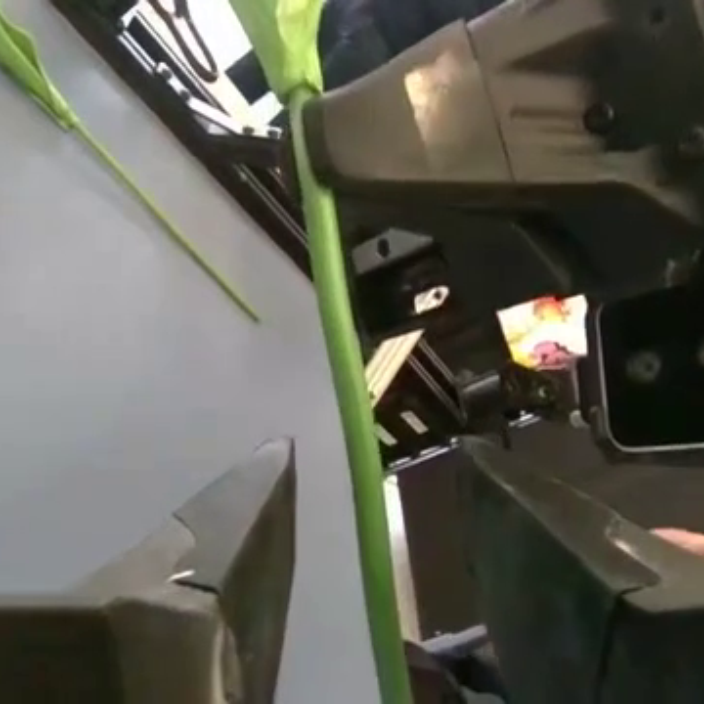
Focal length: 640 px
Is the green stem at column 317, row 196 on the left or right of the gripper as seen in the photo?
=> left
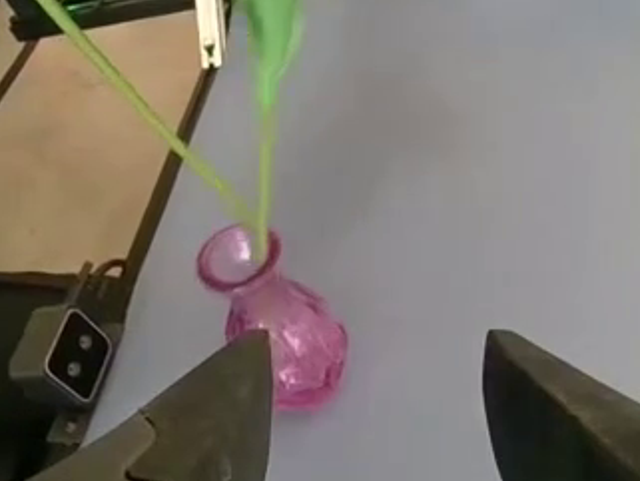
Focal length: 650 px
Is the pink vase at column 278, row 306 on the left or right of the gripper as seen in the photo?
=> left
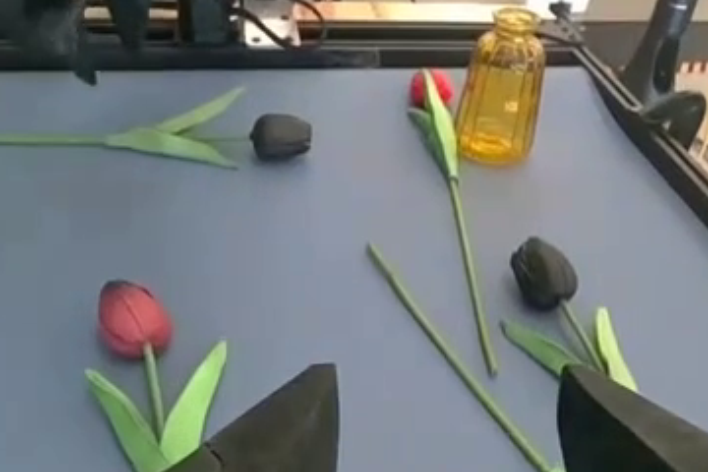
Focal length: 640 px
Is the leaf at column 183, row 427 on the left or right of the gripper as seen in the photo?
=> left
